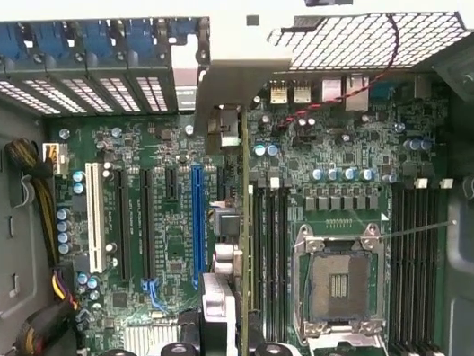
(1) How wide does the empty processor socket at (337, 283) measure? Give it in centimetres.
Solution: The empty processor socket at (337, 283): about 4.7 centimetres.
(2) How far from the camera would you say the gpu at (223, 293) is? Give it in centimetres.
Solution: 13.7 centimetres or so.
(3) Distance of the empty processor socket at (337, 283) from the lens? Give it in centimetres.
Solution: I'd estimate 29.4 centimetres.
